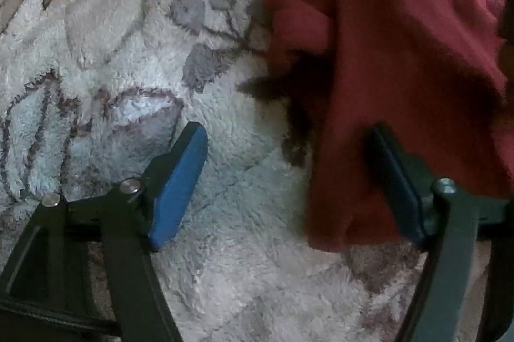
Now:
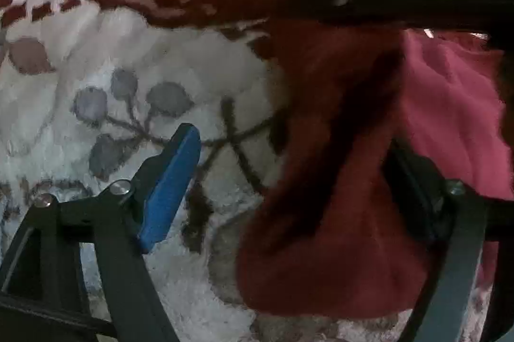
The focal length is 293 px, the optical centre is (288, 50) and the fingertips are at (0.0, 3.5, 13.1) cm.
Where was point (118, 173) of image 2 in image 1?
[214, 84]
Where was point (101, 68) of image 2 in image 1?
out of view
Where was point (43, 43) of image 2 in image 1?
out of view
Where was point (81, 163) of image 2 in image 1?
[175, 70]
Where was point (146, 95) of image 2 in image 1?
[245, 8]
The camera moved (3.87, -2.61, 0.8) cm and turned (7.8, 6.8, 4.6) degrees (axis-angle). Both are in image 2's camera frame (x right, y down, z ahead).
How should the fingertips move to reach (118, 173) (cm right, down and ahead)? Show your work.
Match in image 1: (214, 84)
Lens distortion: too large to triangulate
Depth by eye ~ 12.4 cm
Right of the camera ~ -8.9 cm
Down from the camera ~ 6.4 cm
From the fingertips = (right, down, depth) - fingertips = (-8.9, 6.4, 12.4) - (0.0, 3.5, 13.1) = (-8.9, 2.9, -0.7) cm
Between the fingers? no
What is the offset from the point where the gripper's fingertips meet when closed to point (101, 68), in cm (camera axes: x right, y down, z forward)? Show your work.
Match in image 1: out of view, so can't triangulate
Depth by eye ~ 15.2 cm
Right of the camera ~ -11.4 cm
Down from the camera ~ 1.1 cm
From the fingertips = (right, down, depth) - fingertips = (-11.4, 1.1, 15.2) - (0.0, 3.5, 13.1) = (-11.4, -2.4, 2.1) cm
Between the fingers? no
